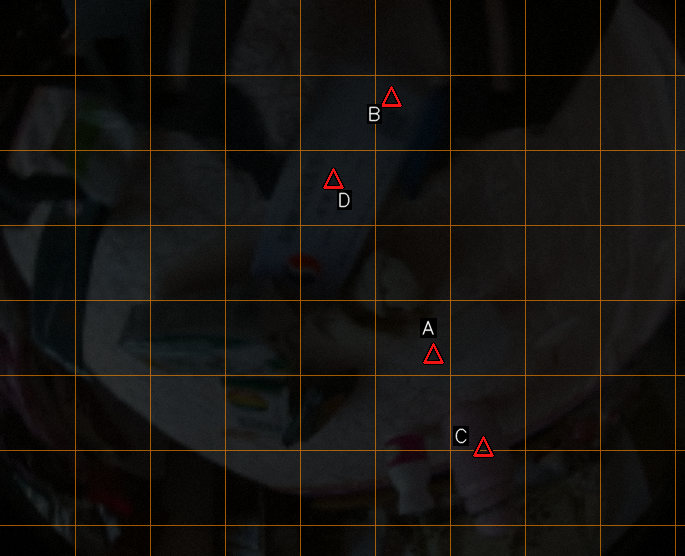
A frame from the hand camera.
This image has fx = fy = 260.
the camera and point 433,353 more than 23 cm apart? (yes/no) No
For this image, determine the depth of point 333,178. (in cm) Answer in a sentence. The distance between the lens and point 333,178 is 10.3 cm.
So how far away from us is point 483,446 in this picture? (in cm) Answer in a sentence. The camera sees point 483,446 at a depth of 19.1 cm.
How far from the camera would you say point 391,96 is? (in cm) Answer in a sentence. From the lens, point 391,96 is about 8.6 cm away.
